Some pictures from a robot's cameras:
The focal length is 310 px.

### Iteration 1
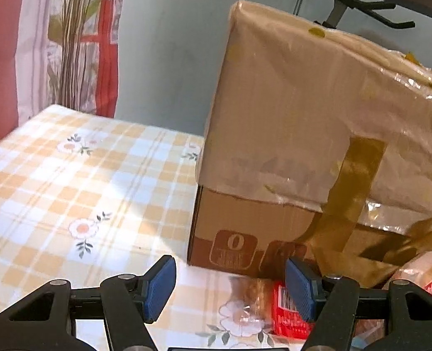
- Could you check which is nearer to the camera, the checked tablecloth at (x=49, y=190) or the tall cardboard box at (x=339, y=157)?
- The tall cardboard box
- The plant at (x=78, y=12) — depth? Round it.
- 54 centimetres
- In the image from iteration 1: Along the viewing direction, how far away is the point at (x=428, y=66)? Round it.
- 112 centimetres
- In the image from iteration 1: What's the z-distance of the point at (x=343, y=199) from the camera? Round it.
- 22 centimetres

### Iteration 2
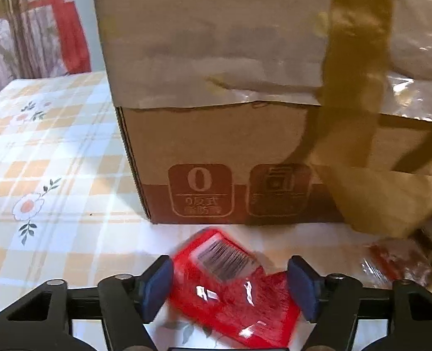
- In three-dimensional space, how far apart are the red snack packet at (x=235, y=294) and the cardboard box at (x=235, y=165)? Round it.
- 7 centimetres
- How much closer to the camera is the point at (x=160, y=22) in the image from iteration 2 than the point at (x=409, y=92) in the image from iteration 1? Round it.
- 6 centimetres
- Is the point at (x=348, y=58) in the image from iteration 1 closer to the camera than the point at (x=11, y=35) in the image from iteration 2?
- Yes
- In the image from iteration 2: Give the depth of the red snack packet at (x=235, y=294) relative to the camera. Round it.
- 15 centimetres
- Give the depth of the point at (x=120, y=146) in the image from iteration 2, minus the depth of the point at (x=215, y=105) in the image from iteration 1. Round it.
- 7 centimetres
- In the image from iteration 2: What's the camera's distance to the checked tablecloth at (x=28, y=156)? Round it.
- 27 centimetres
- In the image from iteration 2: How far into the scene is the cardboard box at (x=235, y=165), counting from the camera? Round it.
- 16 centimetres
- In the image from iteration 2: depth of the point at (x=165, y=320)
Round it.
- 15 centimetres
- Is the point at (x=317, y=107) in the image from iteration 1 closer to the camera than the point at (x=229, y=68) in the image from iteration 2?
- No
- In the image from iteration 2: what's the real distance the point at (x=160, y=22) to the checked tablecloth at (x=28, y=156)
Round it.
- 23 centimetres
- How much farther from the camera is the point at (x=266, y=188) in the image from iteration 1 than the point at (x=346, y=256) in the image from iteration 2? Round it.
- 5 centimetres
